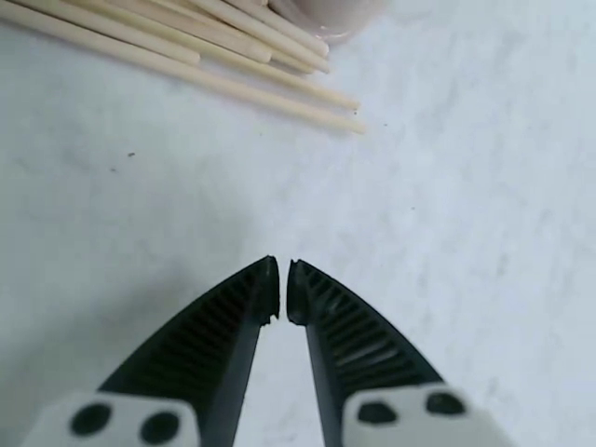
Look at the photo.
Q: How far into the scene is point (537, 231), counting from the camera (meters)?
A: 0.200
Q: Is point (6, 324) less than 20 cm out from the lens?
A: Yep.
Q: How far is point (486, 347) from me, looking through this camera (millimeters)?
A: 179
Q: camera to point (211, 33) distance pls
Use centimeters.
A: 15.7
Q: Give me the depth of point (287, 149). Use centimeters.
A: 16.4
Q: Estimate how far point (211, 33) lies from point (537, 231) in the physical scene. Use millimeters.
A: 168
